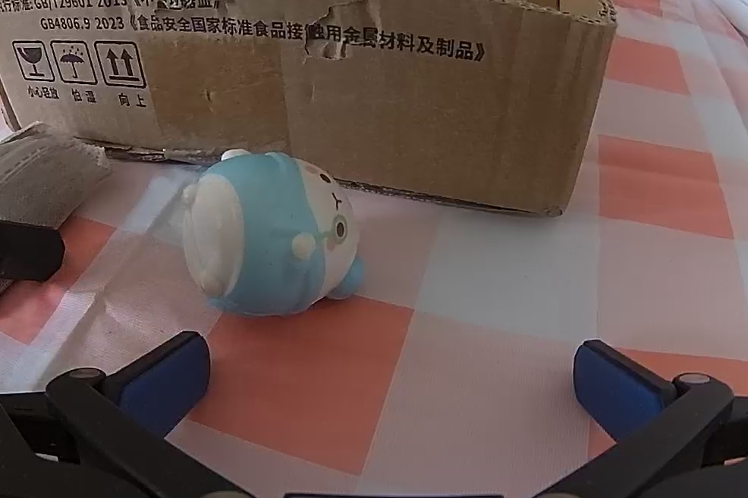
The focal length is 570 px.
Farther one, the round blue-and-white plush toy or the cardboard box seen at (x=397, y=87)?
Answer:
the cardboard box
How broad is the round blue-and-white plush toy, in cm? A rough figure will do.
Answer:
5cm
